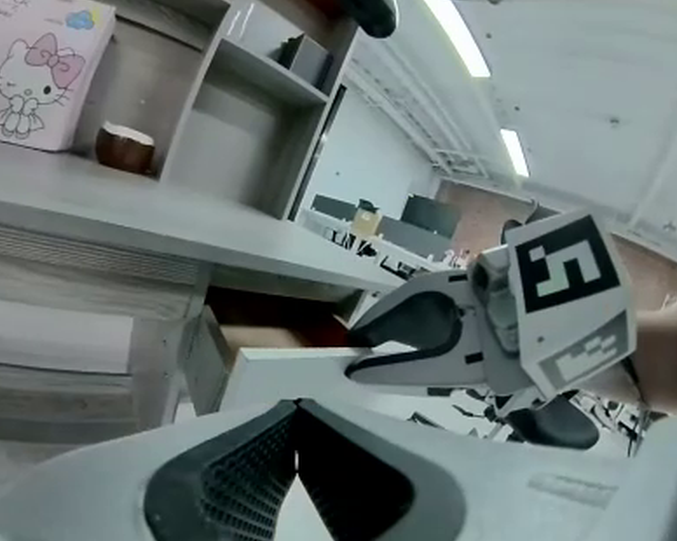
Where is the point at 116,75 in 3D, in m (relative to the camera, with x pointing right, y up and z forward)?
(-0.394, 0.367, 0.311)

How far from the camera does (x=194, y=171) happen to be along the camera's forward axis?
48.9cm

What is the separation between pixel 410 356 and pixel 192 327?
186 mm

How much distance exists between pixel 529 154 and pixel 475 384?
4772mm

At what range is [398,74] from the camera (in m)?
2.890

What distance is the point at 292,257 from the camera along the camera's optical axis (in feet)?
0.733

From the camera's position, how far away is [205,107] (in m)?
0.449

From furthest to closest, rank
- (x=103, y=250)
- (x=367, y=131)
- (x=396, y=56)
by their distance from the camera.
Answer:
(x=367, y=131) > (x=396, y=56) > (x=103, y=250)

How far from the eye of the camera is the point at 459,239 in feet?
16.369

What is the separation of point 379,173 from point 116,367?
4.558 metres

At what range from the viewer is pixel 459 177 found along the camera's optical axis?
5.092 meters

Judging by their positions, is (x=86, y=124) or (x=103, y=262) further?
(x=86, y=124)

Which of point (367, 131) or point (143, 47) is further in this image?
point (367, 131)

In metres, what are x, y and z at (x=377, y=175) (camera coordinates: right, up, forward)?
(0.697, 1.634, 4.398)

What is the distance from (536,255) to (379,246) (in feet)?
8.883

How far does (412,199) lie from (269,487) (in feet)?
9.683

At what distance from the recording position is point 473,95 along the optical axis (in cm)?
281.7

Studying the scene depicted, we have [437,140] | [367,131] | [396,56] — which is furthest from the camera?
[437,140]

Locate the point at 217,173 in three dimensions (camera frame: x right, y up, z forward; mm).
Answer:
(-265, 219, 524)

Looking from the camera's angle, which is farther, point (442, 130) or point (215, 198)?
point (442, 130)

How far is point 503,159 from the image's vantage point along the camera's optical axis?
4.046m

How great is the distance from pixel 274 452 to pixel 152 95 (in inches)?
23.60

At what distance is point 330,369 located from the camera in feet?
0.638
